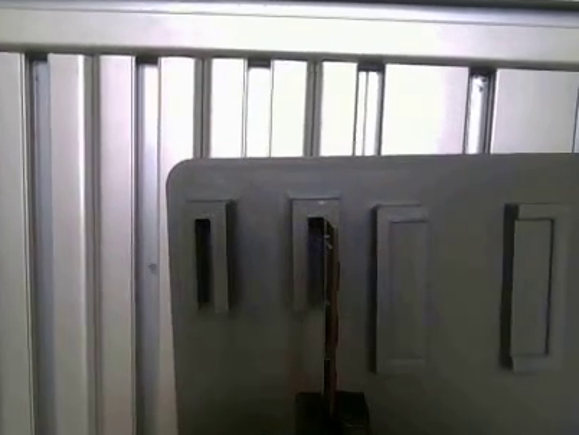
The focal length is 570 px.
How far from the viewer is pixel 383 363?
19.5 centimetres

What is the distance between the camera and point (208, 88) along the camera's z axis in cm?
20.7

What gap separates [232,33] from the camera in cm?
20.5

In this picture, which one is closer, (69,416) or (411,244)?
(411,244)

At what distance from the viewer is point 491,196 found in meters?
0.199

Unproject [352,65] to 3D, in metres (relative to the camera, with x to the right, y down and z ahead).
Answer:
(0.022, -0.053, 0.206)

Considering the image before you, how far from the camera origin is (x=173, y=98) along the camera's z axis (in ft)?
0.679

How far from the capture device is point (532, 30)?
0.204m

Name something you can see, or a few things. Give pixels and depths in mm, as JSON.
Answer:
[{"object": "grey holder plate", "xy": [458, 385], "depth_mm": 204}]

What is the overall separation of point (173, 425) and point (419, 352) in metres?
0.098

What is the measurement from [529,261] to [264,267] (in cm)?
9.1

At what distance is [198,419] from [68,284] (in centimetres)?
7.0

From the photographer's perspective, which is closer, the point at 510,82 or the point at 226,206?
the point at 226,206

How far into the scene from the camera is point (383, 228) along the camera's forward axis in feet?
0.635

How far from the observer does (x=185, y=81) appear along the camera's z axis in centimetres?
20.6

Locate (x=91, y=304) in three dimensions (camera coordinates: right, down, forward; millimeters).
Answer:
(-75, 33, 212)

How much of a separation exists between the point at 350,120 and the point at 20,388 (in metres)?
0.161
